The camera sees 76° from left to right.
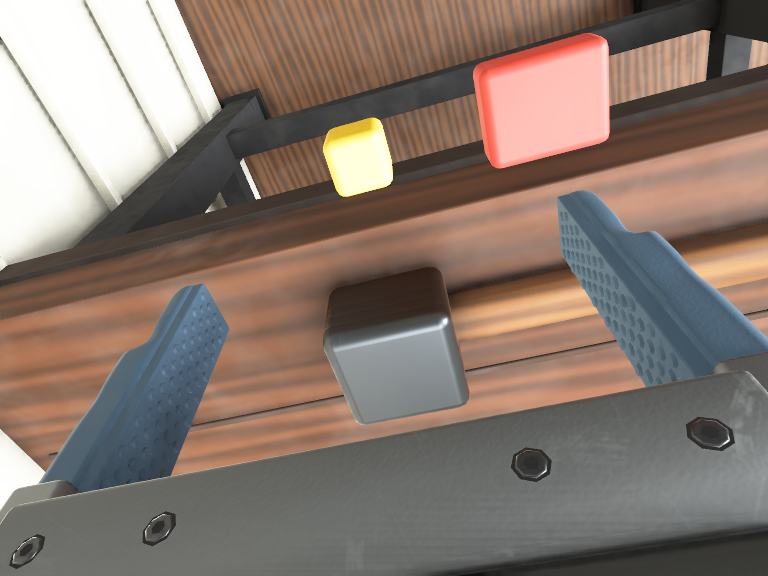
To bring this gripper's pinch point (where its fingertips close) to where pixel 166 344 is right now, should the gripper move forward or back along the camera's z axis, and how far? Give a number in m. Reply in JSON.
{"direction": "back", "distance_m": 0.023}

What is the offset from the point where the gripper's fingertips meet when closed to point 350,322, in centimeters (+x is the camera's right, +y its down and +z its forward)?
(-1.8, 2.6, 12.4)

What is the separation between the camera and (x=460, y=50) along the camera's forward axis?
952 mm

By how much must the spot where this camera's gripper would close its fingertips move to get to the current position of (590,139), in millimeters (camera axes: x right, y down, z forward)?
(104, -68, 89)

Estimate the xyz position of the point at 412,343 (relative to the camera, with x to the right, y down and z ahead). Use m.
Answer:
(0.016, 0.031, 0.269)

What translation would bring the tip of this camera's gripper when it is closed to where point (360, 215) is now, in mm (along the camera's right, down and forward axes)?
(-14, -40, 161)

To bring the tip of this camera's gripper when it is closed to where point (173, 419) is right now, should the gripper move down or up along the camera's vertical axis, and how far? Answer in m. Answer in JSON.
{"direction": "down", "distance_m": 0.040}

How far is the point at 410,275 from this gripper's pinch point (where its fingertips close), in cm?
14.9

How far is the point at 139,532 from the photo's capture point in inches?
2.64

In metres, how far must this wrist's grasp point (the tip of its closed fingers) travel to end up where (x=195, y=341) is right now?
0.059

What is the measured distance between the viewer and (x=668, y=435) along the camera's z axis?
0.058 metres

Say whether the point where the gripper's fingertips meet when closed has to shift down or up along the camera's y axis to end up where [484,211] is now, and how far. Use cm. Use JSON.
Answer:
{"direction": "up", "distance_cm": 3.9}

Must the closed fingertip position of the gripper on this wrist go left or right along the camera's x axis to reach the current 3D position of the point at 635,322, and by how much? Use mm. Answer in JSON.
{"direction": "right", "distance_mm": 52}

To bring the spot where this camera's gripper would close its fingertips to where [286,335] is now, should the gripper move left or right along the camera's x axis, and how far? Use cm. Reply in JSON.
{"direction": "left", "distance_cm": 6.7}

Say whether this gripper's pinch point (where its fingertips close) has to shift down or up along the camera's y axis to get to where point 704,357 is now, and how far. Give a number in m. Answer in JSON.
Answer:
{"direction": "down", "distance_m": 0.018}

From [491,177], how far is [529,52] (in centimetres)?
8.8

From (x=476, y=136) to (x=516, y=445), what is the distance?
1.056 m

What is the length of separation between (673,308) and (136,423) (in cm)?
11.5

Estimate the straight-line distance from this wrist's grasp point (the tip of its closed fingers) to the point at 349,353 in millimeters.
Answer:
127

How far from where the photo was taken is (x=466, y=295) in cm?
30.8
